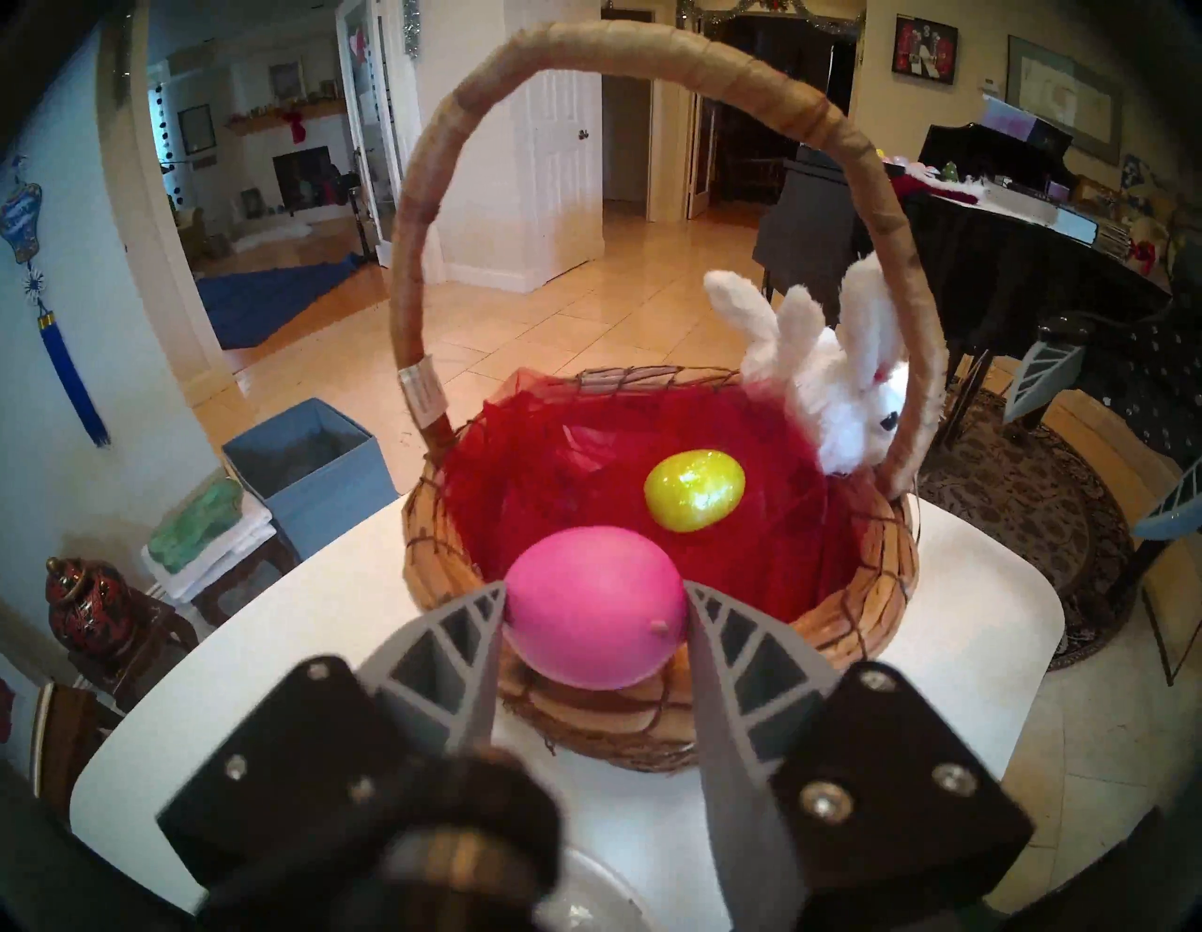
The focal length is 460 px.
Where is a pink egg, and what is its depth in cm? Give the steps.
Position in the image: (596, 607)
Edge pixels: (593, 526), (599, 690)
Size in pixels = √((599 - 593)² + (690 - 526)²) = 164 px
True size ≈ 4.2 cm
Distance = focal length · true size / size in pixels = 460 · 4.2 / 164 = 11.8 cm
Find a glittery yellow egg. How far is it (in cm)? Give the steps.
Position in the image: (694, 480)
Edge pixels: (648, 507), (743, 469)
Size in pixels = √((743 - 648)² + (507 - 469)²) = 102 px
True size ≈ 4.4 cm
Distance = focal length · true size / size in pixels = 460 · 4.4 / 102 = 19.8 cm
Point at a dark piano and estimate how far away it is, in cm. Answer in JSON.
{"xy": [1014, 249], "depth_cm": 69.6}
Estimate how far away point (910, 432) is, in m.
0.18
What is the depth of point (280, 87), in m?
3.36
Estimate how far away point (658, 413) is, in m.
0.28
